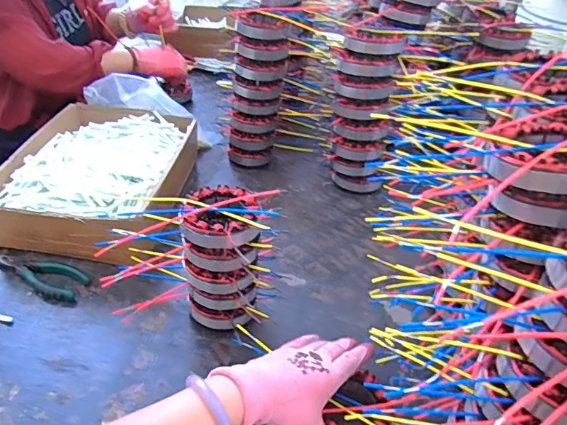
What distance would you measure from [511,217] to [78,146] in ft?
2.056

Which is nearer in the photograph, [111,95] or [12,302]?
[12,302]

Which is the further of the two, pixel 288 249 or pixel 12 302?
pixel 288 249

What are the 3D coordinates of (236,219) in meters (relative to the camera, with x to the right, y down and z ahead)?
(-0.049, 0.007, 0.468)

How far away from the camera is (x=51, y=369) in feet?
1.598

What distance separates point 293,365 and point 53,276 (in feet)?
1.216

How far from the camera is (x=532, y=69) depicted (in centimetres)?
50.9

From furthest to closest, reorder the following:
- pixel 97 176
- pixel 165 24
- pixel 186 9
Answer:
1. pixel 186 9
2. pixel 165 24
3. pixel 97 176

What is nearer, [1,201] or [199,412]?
[199,412]

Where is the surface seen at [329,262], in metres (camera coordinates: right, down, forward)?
(0.062, 0.072, 0.681)

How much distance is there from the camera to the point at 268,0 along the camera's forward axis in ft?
3.017

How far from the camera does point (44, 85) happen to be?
2.758 ft

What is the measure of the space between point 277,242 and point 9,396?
0.405 m

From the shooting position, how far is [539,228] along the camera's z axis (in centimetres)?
39.3

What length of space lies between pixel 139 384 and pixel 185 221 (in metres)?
0.189

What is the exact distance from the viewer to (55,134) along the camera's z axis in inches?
29.47

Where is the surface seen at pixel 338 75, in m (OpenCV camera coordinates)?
(0.081, -0.212, 0.748)

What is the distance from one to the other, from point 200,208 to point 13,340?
0.923 feet

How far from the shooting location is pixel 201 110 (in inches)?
42.23

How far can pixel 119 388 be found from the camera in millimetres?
483

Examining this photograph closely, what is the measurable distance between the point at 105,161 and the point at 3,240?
188 mm

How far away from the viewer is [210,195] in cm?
51.6

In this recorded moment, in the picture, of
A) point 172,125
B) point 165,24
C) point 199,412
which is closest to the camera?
point 199,412
